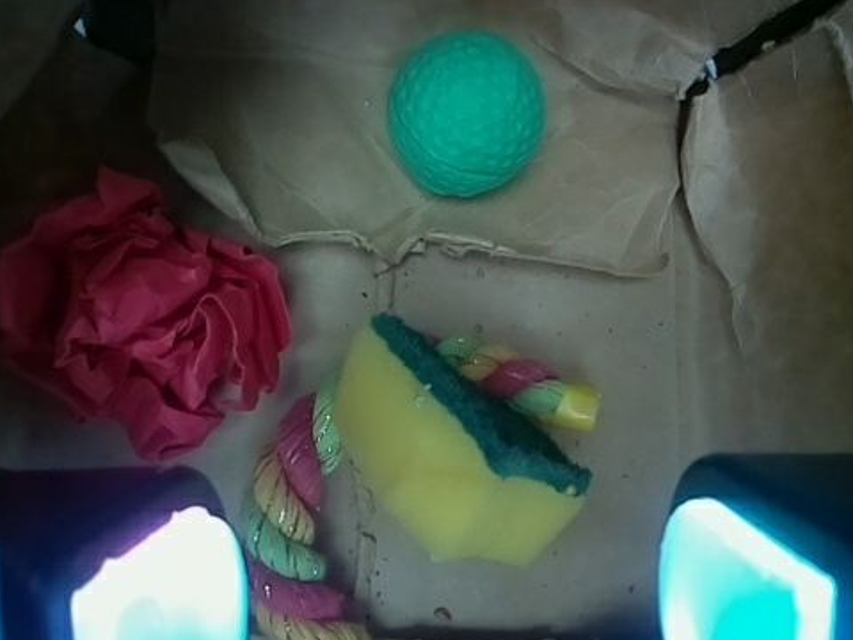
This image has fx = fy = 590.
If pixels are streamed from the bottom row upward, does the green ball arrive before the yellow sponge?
no

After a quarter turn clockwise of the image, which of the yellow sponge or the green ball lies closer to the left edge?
the yellow sponge

